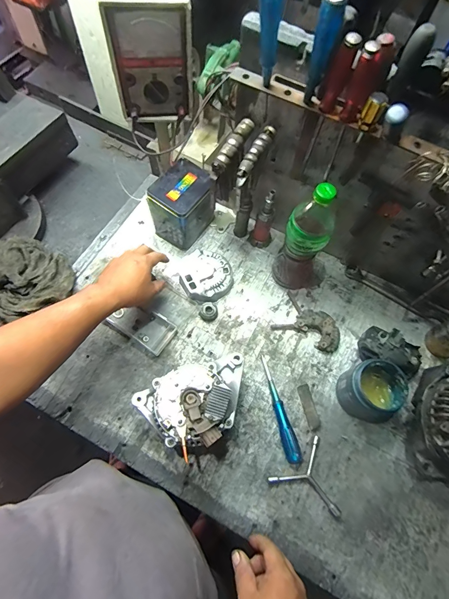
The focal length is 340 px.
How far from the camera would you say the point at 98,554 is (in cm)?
29.8

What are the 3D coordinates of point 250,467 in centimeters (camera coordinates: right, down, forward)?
(4.7, 29.7, 60.3)

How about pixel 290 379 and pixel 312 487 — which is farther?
pixel 290 379

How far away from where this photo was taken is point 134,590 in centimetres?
28.8

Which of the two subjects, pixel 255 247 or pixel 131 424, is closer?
pixel 131 424

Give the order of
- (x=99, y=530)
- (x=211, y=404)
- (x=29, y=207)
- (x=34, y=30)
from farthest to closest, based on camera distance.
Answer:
(x=34, y=30) → (x=29, y=207) → (x=211, y=404) → (x=99, y=530)

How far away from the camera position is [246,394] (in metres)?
0.657

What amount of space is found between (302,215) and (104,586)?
52.8cm

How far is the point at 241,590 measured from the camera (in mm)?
425

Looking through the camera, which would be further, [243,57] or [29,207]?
[29,207]

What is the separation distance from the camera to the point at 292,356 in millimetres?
693

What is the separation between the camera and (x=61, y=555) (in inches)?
10.92

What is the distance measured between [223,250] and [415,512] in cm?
62.1

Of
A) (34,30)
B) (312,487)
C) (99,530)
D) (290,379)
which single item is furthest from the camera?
(34,30)

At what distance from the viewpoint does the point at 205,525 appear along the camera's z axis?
1.251m

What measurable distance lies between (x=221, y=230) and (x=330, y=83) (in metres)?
0.411

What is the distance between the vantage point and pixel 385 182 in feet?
1.816

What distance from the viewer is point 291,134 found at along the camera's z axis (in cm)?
56.9

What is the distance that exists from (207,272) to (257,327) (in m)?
0.157

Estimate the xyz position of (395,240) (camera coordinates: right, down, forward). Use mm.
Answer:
(334, -116, 661)

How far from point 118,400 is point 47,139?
1.991ft

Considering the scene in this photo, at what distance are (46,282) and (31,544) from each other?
522mm

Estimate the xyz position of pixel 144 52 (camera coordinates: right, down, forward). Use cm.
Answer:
(-11.9, -37.1, 51.0)
